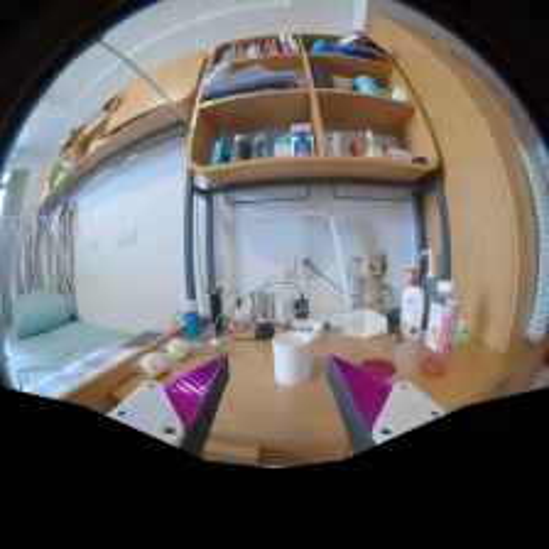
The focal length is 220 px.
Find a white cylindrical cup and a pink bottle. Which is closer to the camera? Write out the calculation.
White cylindrical cup: pixel (292, 359), depth ≈ 35.5 cm
Pink bottle: pixel (442, 317), depth ≈ 28.3 cm
Comparison: 28.3 < 35.5
Closer to the camera: pink bottle
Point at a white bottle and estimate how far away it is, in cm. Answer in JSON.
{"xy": [412, 312], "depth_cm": 53.0}
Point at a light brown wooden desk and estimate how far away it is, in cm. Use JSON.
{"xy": [258, 412], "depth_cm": 28.7}
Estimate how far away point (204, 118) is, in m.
0.604
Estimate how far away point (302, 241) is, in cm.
78.3
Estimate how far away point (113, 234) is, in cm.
91.7
